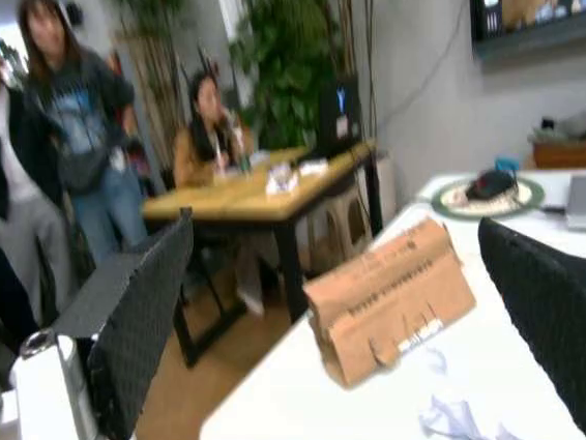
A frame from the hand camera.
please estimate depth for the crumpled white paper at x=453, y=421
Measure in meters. 0.31 meters.
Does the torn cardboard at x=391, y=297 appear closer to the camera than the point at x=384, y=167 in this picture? Yep
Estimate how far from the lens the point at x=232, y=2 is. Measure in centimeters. I'd say 276 centimeters.
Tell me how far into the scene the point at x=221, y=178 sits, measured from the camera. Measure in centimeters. Maybe 189 centimeters.
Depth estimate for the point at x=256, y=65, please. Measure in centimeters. Looks like 279 centimeters.
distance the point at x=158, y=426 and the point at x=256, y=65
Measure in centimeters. Looks like 210 centimeters.
